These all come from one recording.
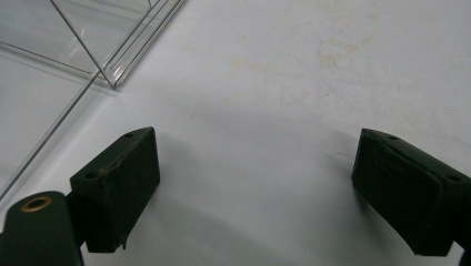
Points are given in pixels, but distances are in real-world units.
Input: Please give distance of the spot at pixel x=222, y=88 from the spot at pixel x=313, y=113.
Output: 4.8 centimetres
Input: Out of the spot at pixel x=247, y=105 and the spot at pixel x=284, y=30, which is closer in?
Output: The spot at pixel x=247, y=105
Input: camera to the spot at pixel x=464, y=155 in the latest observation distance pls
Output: 11.1 centimetres
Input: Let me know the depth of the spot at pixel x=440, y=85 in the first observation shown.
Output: 12.9 centimetres
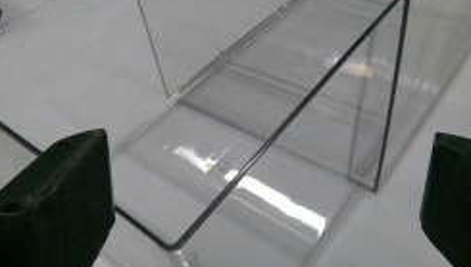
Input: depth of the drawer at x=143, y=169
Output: 26.0 centimetres
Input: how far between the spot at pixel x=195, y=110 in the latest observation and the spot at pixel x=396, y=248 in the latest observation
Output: 15.8 centimetres
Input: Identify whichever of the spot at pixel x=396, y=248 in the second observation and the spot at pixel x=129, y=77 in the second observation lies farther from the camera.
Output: The spot at pixel x=129, y=77 in the second observation
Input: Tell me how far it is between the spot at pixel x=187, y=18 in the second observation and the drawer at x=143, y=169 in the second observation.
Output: 9.6 centimetres
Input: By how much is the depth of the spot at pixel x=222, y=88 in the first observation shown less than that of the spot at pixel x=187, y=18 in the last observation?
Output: 11.9 centimetres
